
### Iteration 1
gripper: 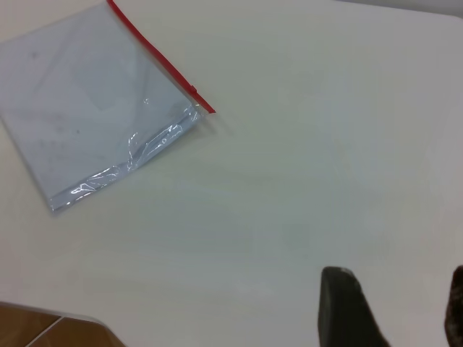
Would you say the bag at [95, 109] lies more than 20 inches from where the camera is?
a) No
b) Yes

b

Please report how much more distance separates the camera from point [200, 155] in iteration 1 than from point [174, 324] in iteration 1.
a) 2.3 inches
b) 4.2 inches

b


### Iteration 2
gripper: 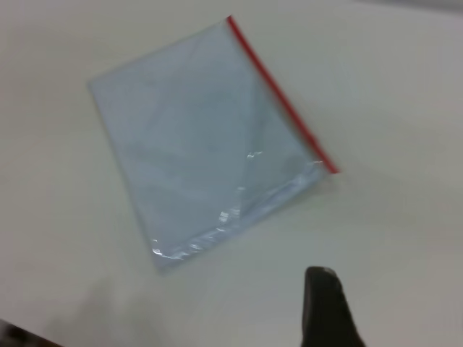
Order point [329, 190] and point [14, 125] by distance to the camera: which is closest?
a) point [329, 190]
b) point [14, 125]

a

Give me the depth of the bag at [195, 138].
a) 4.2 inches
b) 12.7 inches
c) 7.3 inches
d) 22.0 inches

d

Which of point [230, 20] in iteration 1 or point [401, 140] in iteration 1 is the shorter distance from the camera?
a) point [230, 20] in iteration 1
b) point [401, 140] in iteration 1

b

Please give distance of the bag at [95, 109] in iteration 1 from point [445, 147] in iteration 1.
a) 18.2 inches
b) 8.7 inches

a

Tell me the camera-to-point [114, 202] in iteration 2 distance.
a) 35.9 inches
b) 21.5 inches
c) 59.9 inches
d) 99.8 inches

b

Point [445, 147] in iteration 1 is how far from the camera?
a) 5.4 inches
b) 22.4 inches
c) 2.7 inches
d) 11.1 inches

b

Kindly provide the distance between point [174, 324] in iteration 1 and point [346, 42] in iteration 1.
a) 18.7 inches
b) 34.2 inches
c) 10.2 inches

a

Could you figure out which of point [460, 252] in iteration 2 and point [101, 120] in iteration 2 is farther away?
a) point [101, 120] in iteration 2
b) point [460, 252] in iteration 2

a

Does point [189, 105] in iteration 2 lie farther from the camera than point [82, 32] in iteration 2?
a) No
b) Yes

a

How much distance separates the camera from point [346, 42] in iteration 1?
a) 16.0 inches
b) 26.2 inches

b

